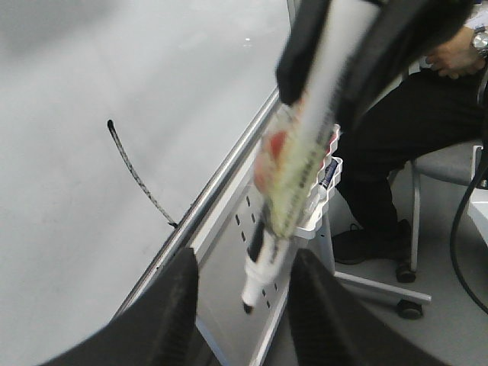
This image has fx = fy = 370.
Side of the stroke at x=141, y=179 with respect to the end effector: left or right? Left for the stroke at x=141, y=179.
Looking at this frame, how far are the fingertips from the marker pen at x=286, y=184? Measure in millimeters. 32 millimeters, roughly.
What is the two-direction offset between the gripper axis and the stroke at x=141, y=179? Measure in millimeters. It's 94 millimeters left and 63 millimeters down.
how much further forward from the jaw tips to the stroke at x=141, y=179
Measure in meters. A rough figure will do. Estimated 0.23 meters.
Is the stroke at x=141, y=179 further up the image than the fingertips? Yes.
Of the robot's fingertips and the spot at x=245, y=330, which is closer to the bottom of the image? The spot at x=245, y=330 is closer to the bottom edge than the robot's fingertips.
